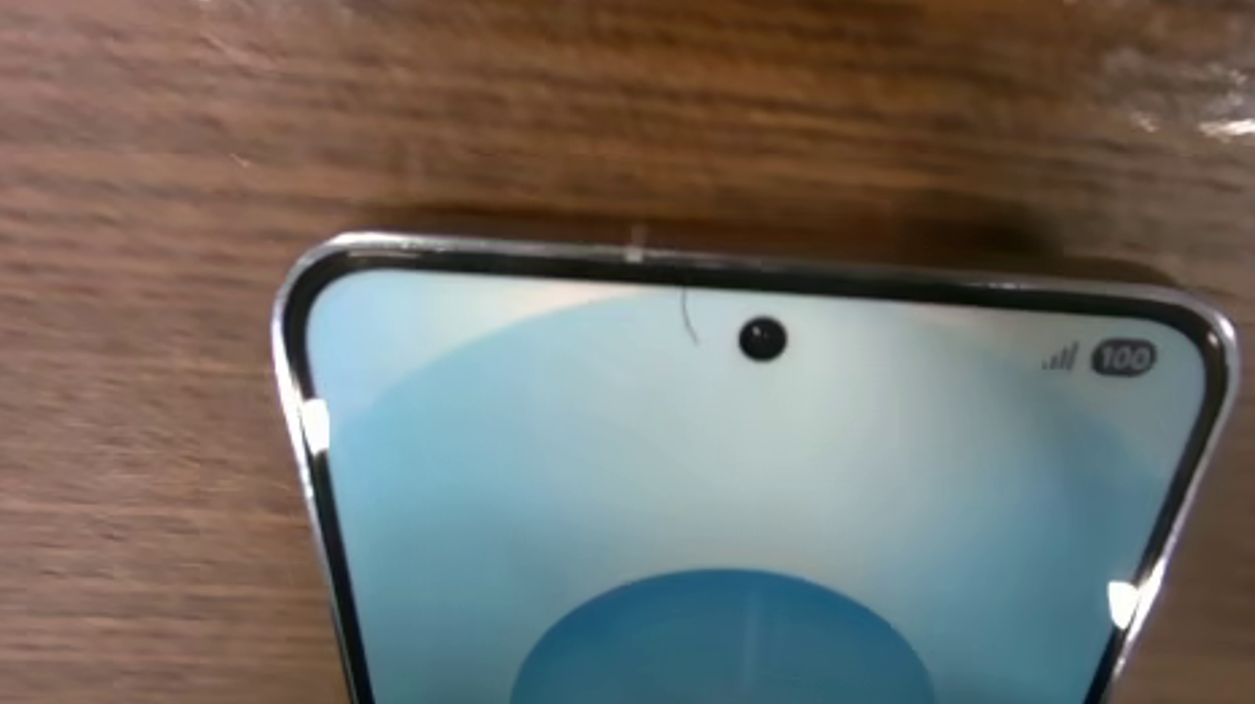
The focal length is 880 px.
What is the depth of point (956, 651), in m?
0.081
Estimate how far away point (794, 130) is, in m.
0.067
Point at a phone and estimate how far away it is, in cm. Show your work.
Position in the image: (751, 505)
Opposite edges: (333, 593), (1153, 593)
Apparent size = 1153 - 333 = 820 px
Real size ≈ 7.2 cm
Distance = focal length * real size / apparent size = 880 * 7.2 / 820 = 7.7 cm
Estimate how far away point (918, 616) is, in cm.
7.9
